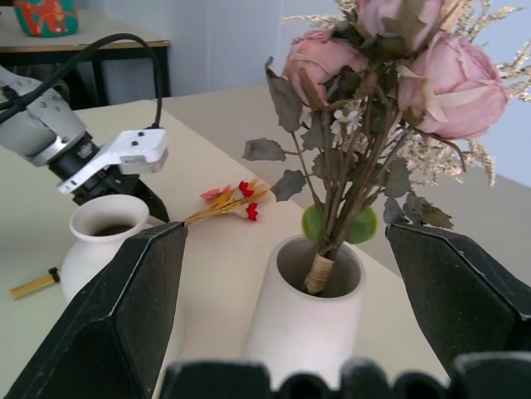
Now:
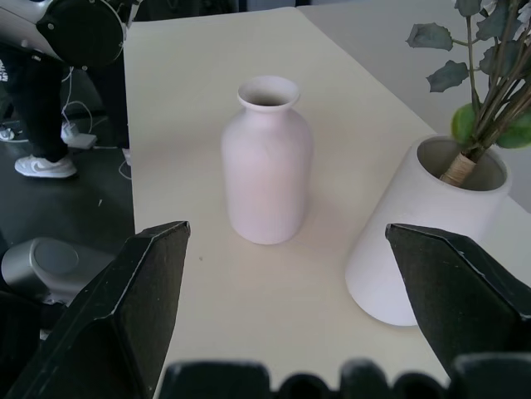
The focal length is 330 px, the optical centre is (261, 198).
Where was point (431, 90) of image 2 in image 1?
[277, 200]
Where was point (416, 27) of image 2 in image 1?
[249, 144]
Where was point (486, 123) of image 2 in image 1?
[332, 223]
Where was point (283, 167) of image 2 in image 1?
hidden
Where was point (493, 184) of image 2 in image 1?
[353, 280]
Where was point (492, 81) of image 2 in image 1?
[326, 184]
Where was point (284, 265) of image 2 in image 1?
out of view
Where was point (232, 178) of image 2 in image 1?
hidden
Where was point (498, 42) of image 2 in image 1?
[322, 151]
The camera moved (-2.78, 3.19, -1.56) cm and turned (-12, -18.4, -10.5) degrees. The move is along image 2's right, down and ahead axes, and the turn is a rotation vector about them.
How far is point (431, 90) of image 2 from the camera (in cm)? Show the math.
Match in image 1: (277, 200)
Lens distortion: small
With the camera's turn undone = (277, 200) rotated by (12, 18.4, 10.5) degrees = (396, 141)
Disparity in y = 141 - 90 = 51 px
Pixels from centre = 141 - 198 = -57 px
Depth = (focal length * move down - pixels from centre * move ahead) / disparity = (330 * 3.19 - (-57) * (-1.56)) / 51 = (1052.7 - 88.92) / 51 = 963.78 / 51 = 18.9 cm
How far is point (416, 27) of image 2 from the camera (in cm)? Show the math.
Match in image 1: (249, 144)
Lens distortion: small
With the camera's turn undone = (249, 144) rotated by (12, 18.4, 10.5) degrees = (378, 74)
Disparity in y = 74 - 27 = 47 px
Pixels from centre = 74 - 198 = -124 px
Depth = (focal length * move down - pixels from centre * move ahead) / disparity = (330 * 3.19 - (-124) * (-1.56)) / 47 = (1052.7 - 193.44) / 47 = 859.26 / 47 = 18.3 cm
